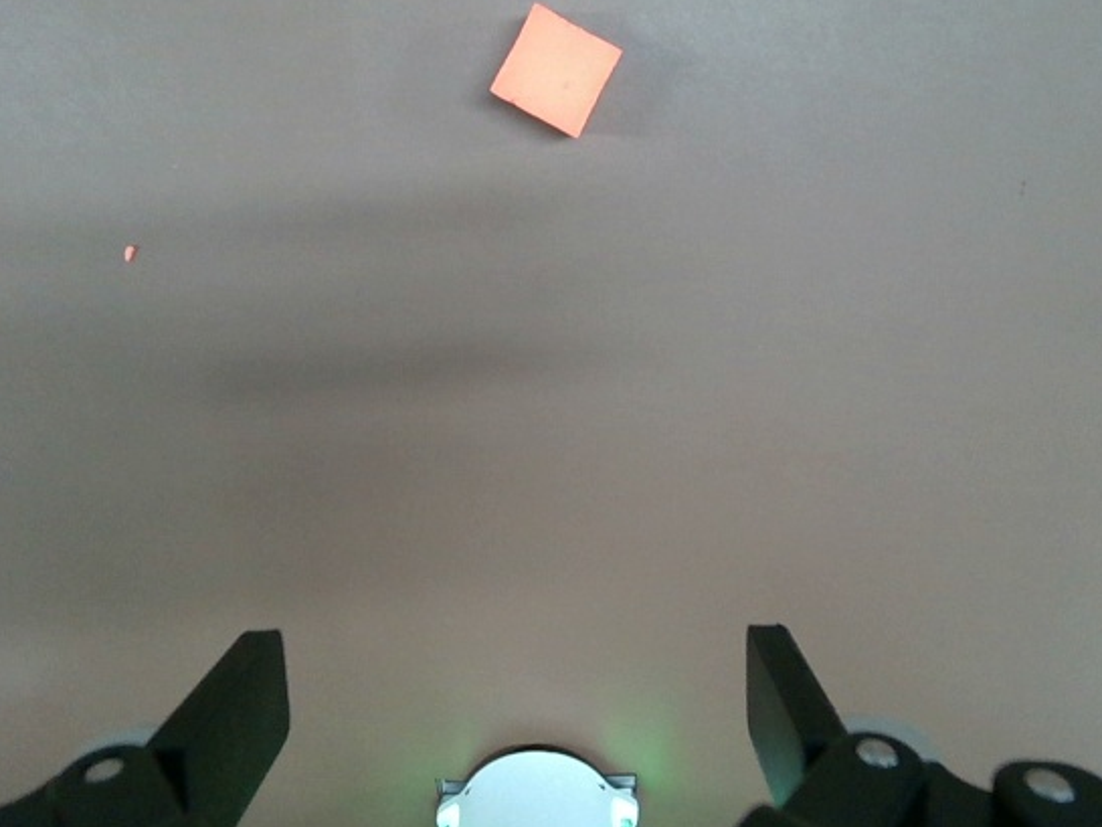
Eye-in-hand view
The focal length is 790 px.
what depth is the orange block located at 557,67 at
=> 481mm
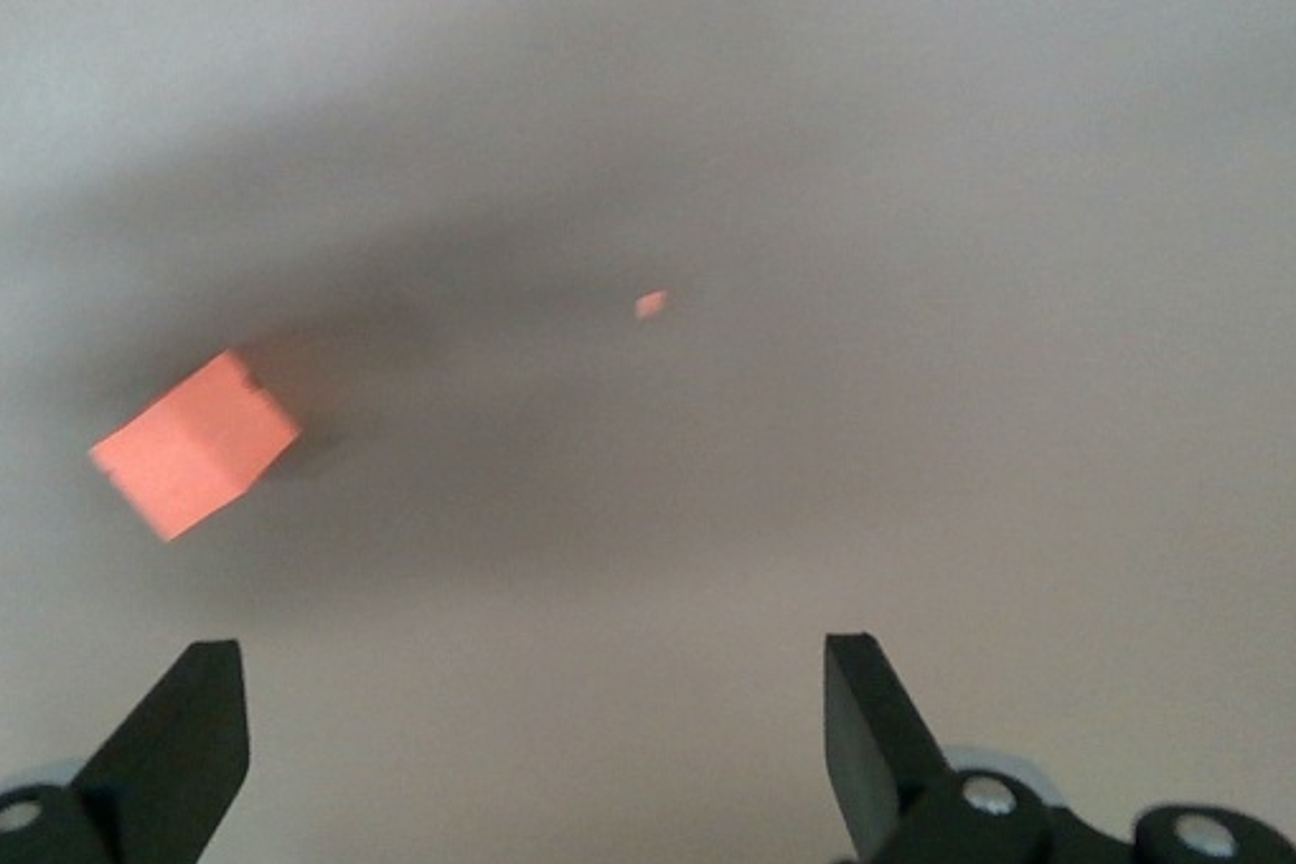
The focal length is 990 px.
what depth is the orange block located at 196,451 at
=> 473mm
